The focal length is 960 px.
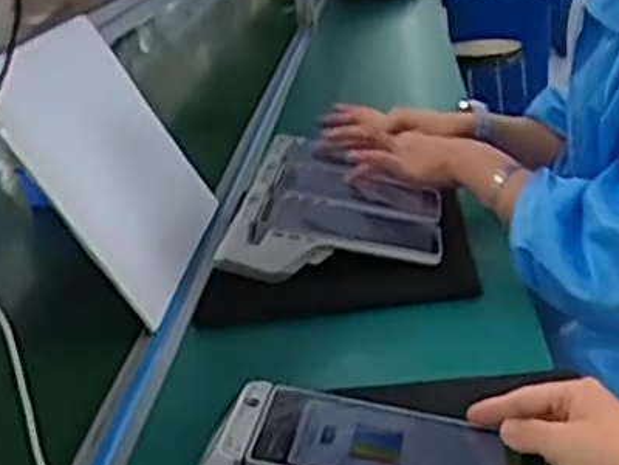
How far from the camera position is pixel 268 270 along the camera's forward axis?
880 millimetres

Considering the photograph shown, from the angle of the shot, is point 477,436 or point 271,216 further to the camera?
point 271,216

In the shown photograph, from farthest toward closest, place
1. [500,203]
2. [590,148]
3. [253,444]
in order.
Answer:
[500,203] → [590,148] → [253,444]

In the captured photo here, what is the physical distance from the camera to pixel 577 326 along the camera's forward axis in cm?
87.6

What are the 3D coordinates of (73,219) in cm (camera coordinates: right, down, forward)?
(-18.3, -1.0, 82.3)

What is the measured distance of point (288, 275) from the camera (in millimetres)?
881

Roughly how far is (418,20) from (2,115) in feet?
5.63

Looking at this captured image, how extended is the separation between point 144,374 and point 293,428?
0.27m

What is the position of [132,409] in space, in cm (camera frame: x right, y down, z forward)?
(-12.7, 13.2, 74.8)

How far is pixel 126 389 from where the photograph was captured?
0.78 m

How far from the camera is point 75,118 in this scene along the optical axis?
2.948 ft

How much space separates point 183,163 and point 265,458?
2.019 ft

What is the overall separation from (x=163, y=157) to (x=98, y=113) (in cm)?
12.0

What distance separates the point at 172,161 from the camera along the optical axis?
108.1 cm

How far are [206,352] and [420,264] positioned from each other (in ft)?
0.66

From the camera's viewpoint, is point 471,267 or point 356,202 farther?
point 356,202

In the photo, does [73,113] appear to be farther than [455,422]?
Yes

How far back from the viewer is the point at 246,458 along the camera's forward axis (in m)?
0.52

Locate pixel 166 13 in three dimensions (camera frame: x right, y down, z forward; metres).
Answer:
(-0.327, -0.521, 2.428)

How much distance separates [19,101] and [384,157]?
0.30 m

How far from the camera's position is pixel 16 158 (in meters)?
0.79

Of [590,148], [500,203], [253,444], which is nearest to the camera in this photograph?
[253,444]

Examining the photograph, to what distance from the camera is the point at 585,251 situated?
2.529ft
